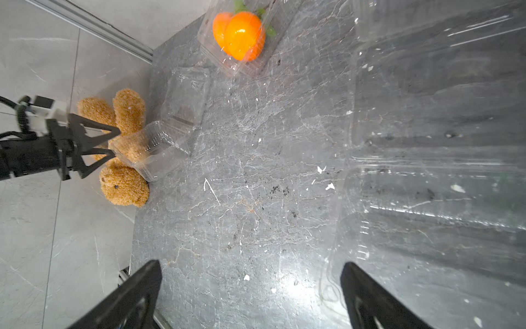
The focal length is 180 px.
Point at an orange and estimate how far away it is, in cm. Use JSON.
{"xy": [245, 31], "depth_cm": 26.4}
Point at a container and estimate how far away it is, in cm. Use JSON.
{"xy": [154, 153], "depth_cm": 53.1}
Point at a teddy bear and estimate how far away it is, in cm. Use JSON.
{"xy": [125, 189], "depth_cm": 50.0}
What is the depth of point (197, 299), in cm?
37.4
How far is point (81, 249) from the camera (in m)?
0.55
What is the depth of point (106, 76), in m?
0.57
